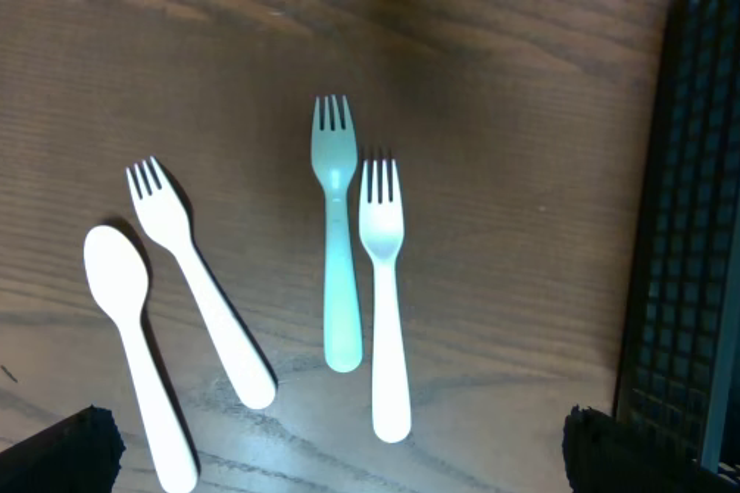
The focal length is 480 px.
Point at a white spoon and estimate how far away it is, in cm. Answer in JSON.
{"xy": [118, 278], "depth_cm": 27.3}
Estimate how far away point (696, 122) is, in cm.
24.2
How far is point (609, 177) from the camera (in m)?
0.28
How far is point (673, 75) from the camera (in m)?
0.27
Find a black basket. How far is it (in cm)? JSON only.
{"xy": [709, 395], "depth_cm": 20.6}
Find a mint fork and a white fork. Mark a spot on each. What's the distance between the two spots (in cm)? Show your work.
Mint fork: pixel (334, 131), depth ≈ 27.1 cm
White fork: pixel (380, 203), depth ≈ 27.6 cm
Gap across the image ≈ 4.8 cm
Depth gap = 27.6 − 27.1 = 0.5 cm
Distance = √(gap across the image² + depth gap²) = √(4.8² + 0.5²) = 4.8 cm
